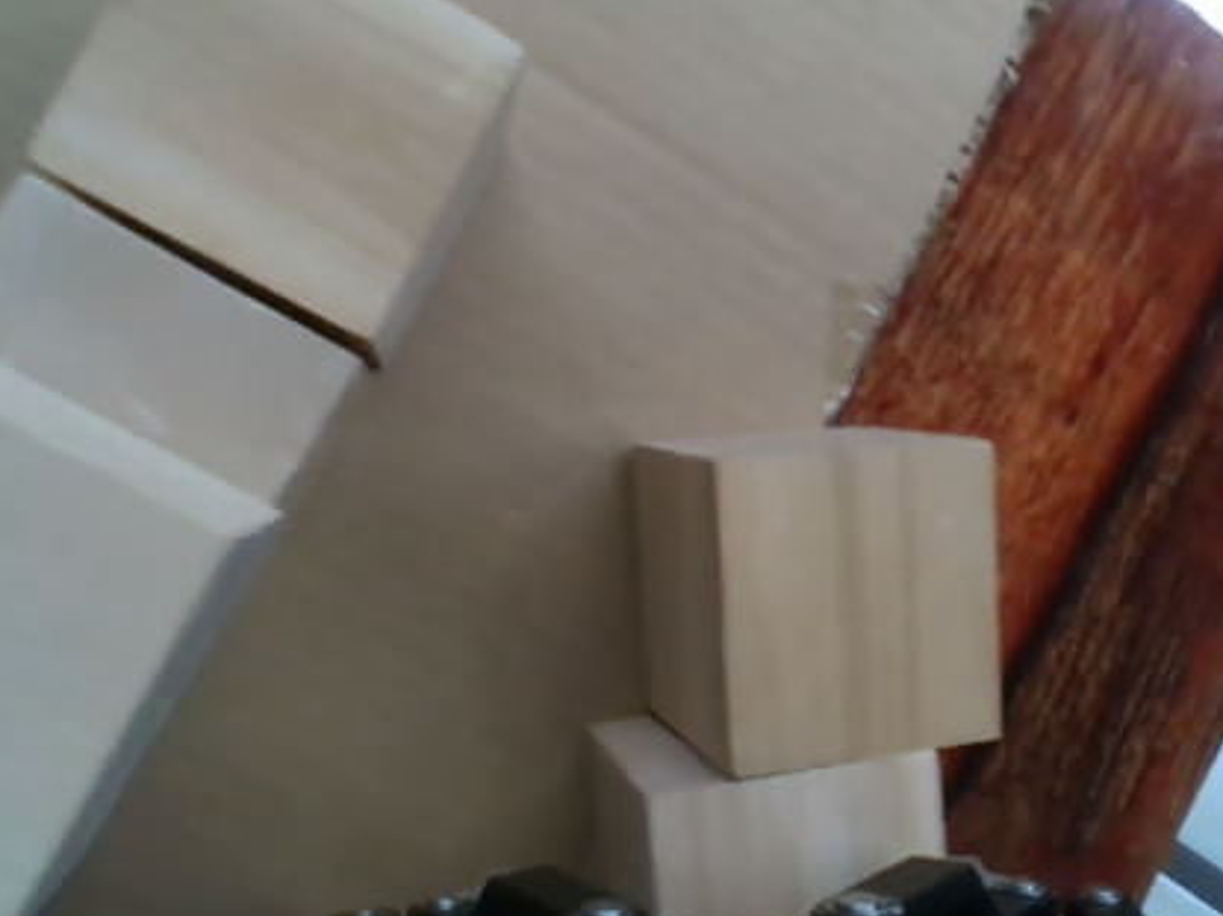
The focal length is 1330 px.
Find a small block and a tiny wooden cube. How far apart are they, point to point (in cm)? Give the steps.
Small block: pixel (717, 846), depth ≈ 24.8 cm
Tiny wooden cube: pixel (814, 531), depth ≈ 24.8 cm
Offset across the image ≈ 6.1 cm
Depth offset = 24.8 - 24.8 = 0.0 cm
Straight-line distance = sqrt(offset across the image^2 + depth offset^2) = sqrt(6.1^2 + 0.0^2) = 6.1 cm
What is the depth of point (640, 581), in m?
0.30
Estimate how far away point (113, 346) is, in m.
0.22
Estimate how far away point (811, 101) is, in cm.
30.7
